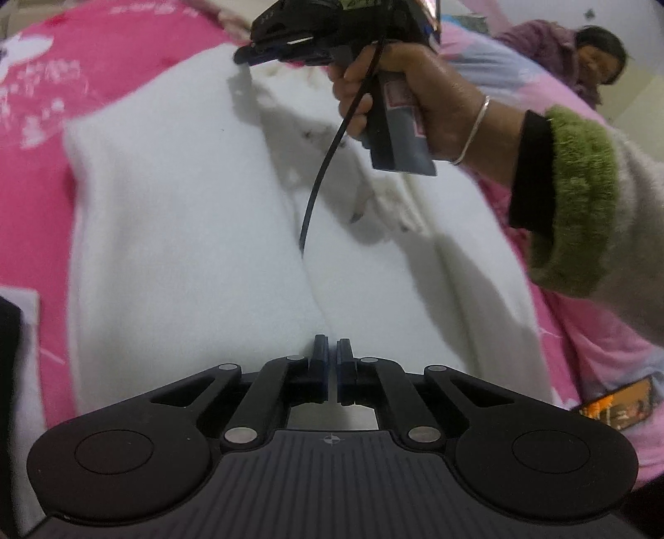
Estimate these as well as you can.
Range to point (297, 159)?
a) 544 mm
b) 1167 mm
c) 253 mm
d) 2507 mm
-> c
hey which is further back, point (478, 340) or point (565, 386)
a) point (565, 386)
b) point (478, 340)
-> a
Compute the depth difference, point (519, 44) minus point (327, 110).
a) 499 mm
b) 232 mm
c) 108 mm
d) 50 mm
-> b
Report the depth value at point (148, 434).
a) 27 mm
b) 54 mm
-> b
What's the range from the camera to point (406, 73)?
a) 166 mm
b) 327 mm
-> a
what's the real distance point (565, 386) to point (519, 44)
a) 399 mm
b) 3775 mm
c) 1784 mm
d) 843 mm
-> d
